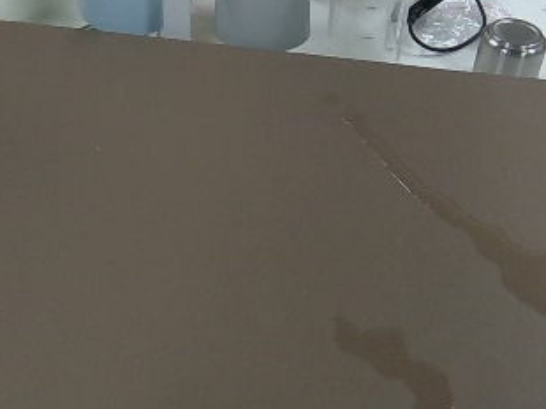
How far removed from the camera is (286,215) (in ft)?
1.450

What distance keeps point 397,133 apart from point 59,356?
0.786 ft

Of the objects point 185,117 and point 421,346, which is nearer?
point 421,346

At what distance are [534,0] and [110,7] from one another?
469 mm

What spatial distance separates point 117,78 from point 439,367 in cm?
27.9

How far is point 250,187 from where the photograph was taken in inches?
18.00

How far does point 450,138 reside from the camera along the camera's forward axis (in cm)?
49.6

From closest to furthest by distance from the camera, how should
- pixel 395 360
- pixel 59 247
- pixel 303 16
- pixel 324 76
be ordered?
pixel 395 360 → pixel 59 247 → pixel 324 76 → pixel 303 16

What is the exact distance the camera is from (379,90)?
1.739ft

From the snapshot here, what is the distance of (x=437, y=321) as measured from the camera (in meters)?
0.393

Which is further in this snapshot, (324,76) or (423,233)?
(324,76)

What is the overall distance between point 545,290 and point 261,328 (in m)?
0.145

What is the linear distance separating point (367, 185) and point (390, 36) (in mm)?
180

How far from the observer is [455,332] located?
389mm

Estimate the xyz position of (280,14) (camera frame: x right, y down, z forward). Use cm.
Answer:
(0.6, -13.7, 58.5)

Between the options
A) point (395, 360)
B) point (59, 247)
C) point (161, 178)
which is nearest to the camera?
point (395, 360)

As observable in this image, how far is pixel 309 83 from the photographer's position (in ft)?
1.742

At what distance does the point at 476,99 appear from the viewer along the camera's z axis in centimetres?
52.7

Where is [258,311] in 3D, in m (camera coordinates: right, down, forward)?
(-0.007, 0.051, 0.395)

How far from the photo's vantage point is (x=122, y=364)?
37.0cm

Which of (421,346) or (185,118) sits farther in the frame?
(185,118)

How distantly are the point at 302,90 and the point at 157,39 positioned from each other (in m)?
0.110

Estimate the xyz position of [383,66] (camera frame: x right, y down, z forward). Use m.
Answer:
(0.075, -0.094, 0.550)
